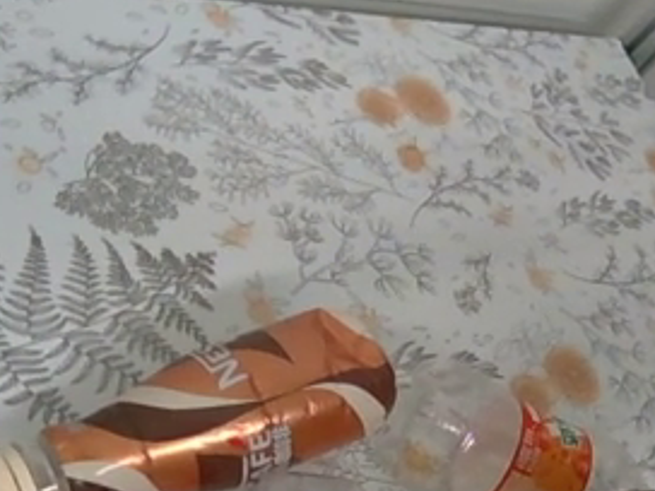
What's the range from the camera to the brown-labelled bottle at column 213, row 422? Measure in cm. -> 35.7 centimetres
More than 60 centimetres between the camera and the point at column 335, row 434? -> No
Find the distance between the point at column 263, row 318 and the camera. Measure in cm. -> 46.1 centimetres
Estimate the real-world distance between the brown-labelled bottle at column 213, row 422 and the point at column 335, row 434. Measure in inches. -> 2.2 inches
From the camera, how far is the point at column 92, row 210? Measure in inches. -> 17.8 inches
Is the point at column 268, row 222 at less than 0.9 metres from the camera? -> Yes
